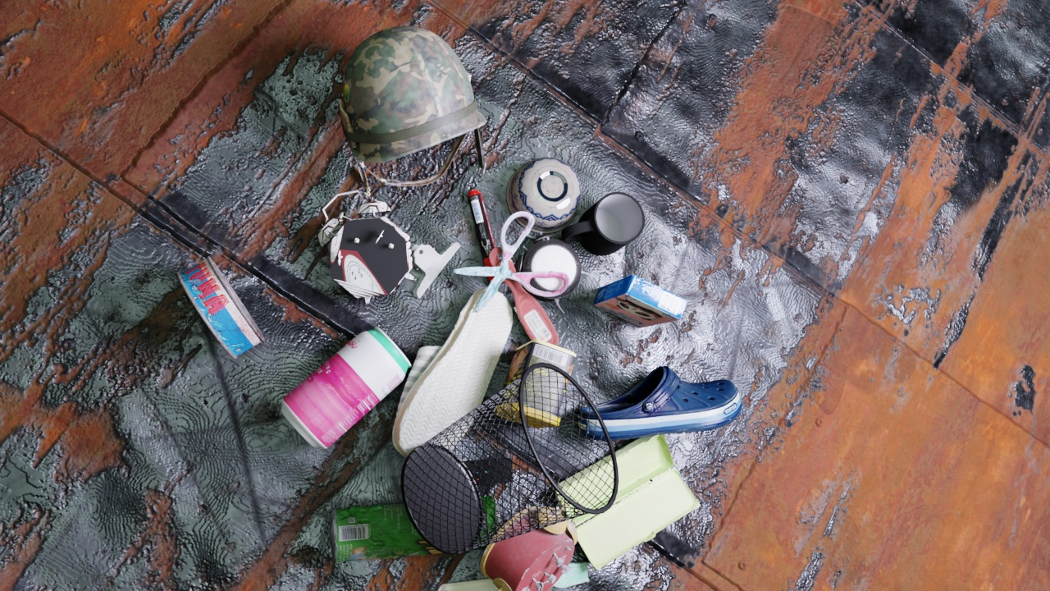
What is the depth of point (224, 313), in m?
0.951
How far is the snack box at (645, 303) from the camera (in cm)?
108.8
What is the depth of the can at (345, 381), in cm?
101.3
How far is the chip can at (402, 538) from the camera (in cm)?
101.3
